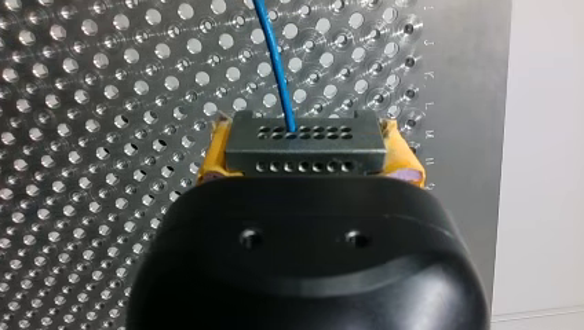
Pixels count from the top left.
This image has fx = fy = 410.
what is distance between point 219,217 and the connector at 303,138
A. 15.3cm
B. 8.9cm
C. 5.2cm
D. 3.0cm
C. 5.2cm
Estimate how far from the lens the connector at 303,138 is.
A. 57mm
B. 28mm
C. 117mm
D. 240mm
C. 117mm
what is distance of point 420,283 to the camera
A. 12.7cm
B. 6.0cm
B. 6.0cm
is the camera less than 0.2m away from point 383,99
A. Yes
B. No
B. No
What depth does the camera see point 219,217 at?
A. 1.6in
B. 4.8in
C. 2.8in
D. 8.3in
C. 2.8in
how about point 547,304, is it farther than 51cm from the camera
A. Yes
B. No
A. Yes
